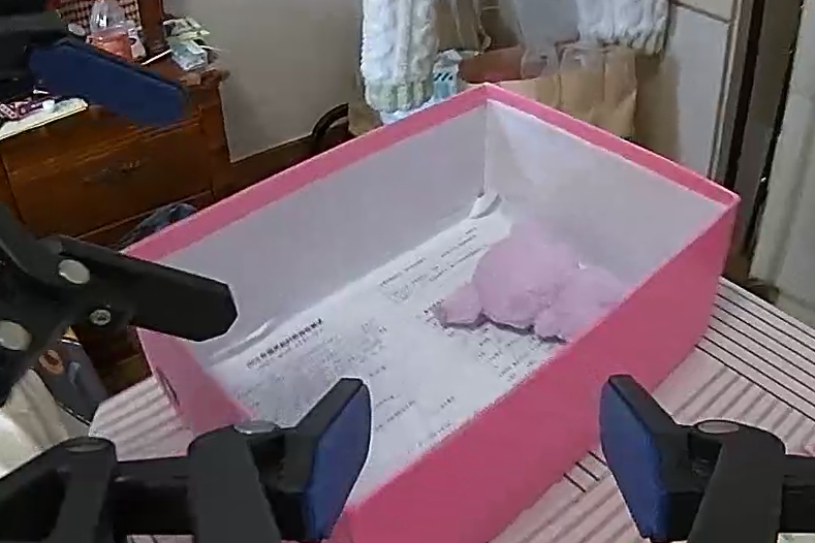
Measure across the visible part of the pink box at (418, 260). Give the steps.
Actual span ~ 23.1 cm
Endpoints: (323, 154), (587, 449)
Span in pixels = sqrt((587 - 323)**2 + (449 - 154)**2) = 396 px
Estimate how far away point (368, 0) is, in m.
1.138
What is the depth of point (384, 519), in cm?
28.0
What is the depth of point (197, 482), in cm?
8.0
